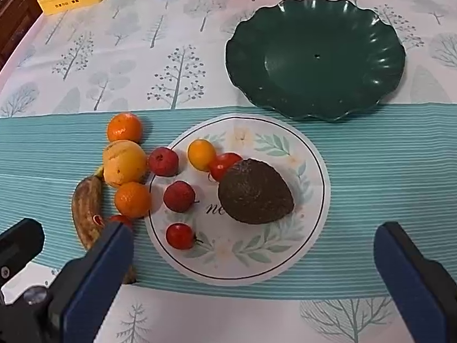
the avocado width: 6.2 centimeters
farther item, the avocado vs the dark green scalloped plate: the dark green scalloped plate
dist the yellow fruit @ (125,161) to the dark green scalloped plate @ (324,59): 28.4 centimeters
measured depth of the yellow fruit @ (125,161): 33.8 centimeters
